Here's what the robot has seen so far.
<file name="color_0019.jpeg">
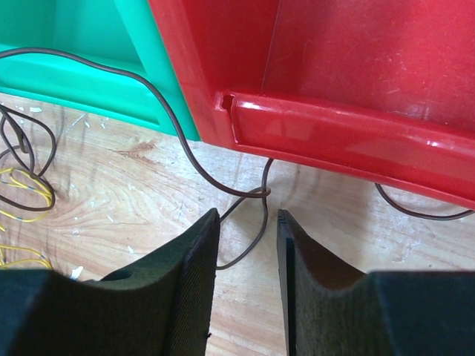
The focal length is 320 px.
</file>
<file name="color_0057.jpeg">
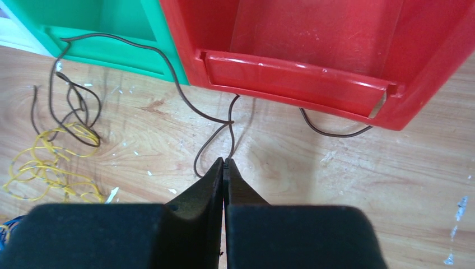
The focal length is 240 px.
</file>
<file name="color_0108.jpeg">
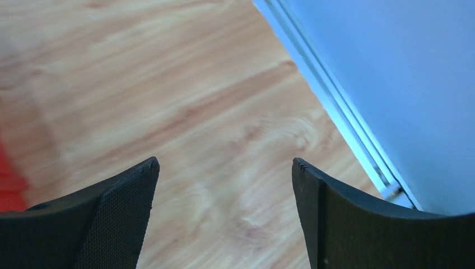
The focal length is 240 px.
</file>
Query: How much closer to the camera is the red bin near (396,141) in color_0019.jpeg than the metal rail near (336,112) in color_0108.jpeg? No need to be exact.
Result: 230 mm
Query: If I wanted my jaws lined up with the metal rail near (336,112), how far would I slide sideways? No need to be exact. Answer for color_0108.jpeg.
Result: Right: 142 mm
